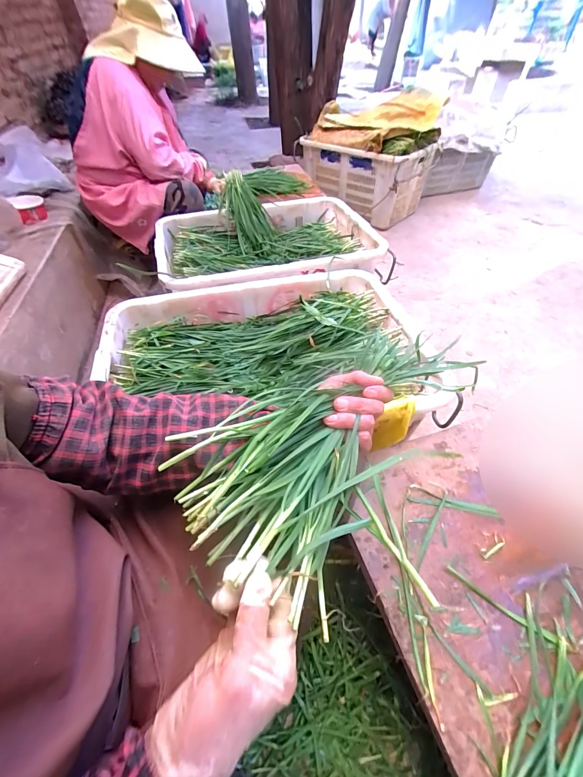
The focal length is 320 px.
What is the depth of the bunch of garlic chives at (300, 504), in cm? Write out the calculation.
Edges: (379, 329), (229, 585)
Physical span ≈ 31.4 cm
Apparent span = √((379 - 229)² + (585 - 329)²) = 297 px
Distance from the camera = focal length · physical span / apparent span = 320 · 31.4 / 297 = 33.8 cm
